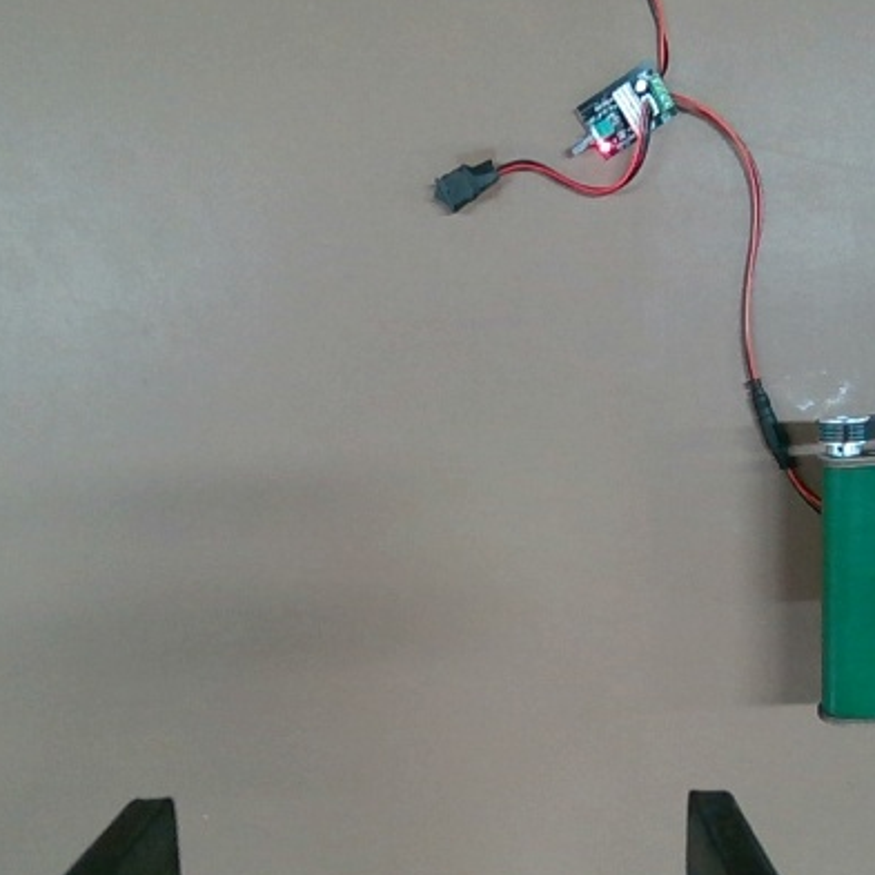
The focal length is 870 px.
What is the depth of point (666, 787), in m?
0.592
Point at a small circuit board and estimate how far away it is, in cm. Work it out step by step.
Pixel: (611, 116)
Endpoints: (572, 146), (665, 85)
Apparent span = sqrt((665 - 572)^2 + (146 - 85)^2) = 111 px
Actual span: about 6.3 cm
Depth = focal length * actual span / apparent span = 870 * 6.3 / 111 = 49.4 cm
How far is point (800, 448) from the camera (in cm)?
54.3
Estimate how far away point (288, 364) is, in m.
0.555
